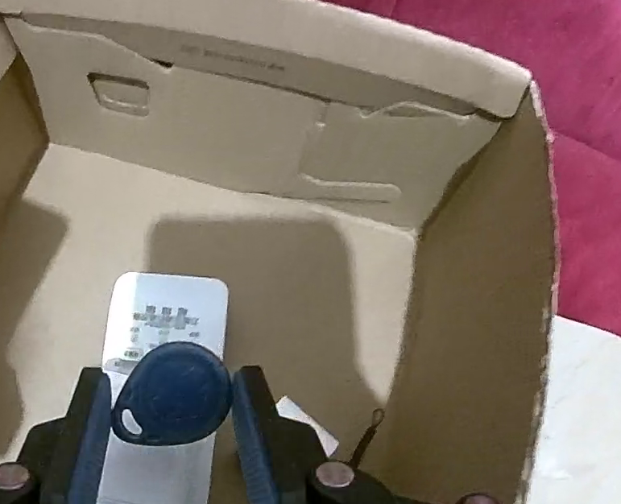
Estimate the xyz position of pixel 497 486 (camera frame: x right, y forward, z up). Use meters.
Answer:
(0.051, 0.110, -0.057)

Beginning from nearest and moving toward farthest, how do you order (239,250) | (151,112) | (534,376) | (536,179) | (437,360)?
(534,376) < (536,179) < (437,360) < (151,112) < (239,250)

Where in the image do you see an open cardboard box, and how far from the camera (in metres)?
(536, 260), 0.130 metres

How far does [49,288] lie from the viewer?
0.686 feet

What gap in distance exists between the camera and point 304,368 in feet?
0.71

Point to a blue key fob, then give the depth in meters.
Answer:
(174, 397), 0.116 meters

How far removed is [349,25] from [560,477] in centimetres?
22.6

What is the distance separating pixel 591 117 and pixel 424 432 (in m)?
0.28

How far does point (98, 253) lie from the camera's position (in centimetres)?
22.1

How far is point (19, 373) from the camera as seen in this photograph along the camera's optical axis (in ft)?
0.62

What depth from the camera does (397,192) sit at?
0.23 m

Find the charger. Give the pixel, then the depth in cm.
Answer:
[154,477], 14.2 cm

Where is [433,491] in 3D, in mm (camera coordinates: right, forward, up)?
(44, 145, -75)

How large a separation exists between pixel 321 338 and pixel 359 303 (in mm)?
25

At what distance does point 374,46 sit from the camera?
15.6 centimetres

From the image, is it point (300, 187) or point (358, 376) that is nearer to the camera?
point (358, 376)

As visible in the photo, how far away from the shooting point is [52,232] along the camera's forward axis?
8.72 inches

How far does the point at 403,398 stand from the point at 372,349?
0.03m

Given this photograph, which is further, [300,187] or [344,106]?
[300,187]

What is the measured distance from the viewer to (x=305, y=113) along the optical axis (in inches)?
7.66
